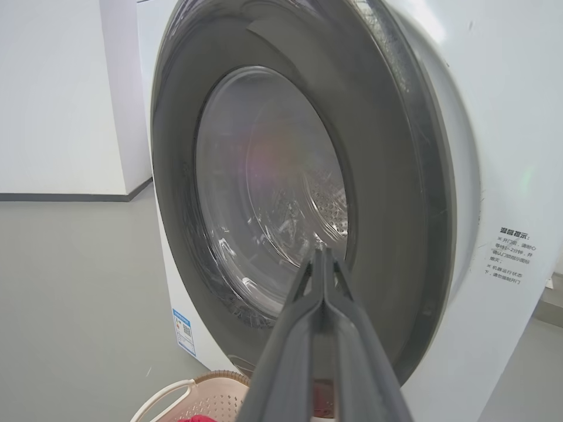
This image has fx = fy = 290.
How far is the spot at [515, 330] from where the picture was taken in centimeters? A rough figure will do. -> I'd say 23 centimetres.
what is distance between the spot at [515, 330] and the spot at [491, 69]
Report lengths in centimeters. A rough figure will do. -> approx 23 centimetres
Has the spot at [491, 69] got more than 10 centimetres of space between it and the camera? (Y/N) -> Y
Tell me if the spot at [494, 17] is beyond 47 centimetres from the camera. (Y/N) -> N
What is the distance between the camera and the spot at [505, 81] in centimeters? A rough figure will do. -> Around 21 centimetres.
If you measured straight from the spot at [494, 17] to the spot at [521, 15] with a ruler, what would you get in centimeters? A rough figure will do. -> That's roughly 2 centimetres.
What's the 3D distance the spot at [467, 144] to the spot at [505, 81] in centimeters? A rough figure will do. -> Best guess: 6 centimetres.
